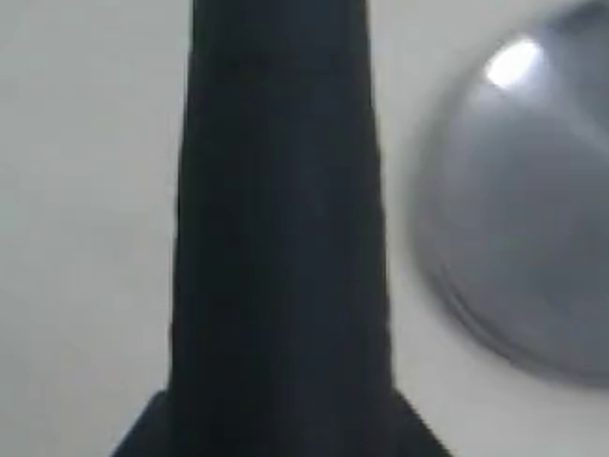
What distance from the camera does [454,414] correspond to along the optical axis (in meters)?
0.401

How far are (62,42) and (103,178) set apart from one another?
7.15 inches

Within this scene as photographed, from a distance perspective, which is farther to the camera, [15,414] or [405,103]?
[15,414]

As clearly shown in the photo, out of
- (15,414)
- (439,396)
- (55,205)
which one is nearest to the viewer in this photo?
(439,396)

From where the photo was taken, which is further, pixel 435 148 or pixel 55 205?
pixel 55 205

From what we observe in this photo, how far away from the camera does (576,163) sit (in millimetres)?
427

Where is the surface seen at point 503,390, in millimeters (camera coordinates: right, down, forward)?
(83, 68, 394)

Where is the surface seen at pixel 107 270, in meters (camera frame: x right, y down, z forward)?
(-0.123, 0.026, 0.576)

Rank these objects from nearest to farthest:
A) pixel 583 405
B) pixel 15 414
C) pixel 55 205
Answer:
pixel 583 405, pixel 15 414, pixel 55 205

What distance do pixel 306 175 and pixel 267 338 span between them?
16 mm

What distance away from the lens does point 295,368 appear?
0.263 ft

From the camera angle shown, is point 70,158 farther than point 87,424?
Yes

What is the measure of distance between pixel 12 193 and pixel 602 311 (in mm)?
454

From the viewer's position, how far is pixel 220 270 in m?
0.083

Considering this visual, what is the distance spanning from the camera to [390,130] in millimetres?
505

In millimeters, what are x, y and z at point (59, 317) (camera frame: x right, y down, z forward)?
(-155, 56, 580)

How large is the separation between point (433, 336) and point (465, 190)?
7.2 centimetres

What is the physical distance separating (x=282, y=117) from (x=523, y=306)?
0.335 m

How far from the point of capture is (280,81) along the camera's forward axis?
87mm

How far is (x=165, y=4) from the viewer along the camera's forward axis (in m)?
0.693

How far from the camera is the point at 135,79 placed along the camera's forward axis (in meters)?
0.665

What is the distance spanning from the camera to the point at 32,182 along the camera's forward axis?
0.674 m

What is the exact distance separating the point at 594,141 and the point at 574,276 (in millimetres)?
68
